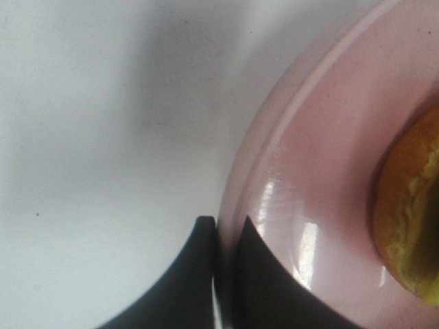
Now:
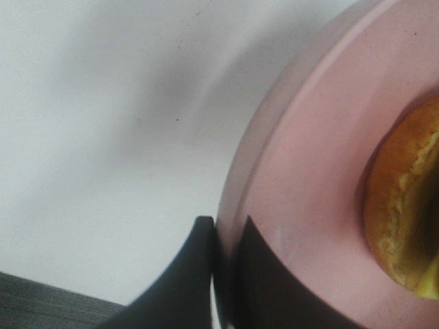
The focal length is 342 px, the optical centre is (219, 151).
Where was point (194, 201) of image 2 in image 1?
[117, 302]
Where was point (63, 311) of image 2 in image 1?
out of view
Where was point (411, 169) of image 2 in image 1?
moved
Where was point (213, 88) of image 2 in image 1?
[73, 166]
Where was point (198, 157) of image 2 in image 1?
[96, 255]
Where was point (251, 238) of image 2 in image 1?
on the gripper
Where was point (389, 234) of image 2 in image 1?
moved
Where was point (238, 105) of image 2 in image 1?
[125, 170]
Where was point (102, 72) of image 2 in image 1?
out of view
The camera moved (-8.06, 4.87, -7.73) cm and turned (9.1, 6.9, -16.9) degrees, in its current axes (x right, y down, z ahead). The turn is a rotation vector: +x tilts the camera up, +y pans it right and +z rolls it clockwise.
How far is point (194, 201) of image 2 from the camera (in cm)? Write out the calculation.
Same point in image 1: (117, 302)
Lens distortion: small
With the camera's turn undone = (117, 302) rotated by (-9.1, -6.9, 16.9) degrees = (5, 333)
Disparity in x = 5 - 194 = -189 px
Pixels from centre = 5 - 219 = -214 px
Depth = (focal length * move right - pixels from centre * move ahead) / disparity = (342 * (-8.06) - (-214) * (-7.73)) / (-189) = (-2756.52 - 1654.22) / (-189) = -4410.74 / (-189) = 23.3 cm
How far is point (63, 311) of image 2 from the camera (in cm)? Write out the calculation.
Same point in image 1: out of view, so can't triangulate
Depth by eye ~ 22.1 cm
